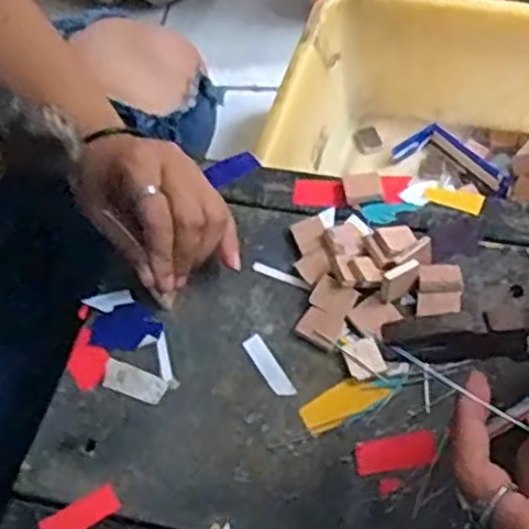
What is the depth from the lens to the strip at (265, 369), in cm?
43.7
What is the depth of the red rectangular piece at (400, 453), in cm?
40.0
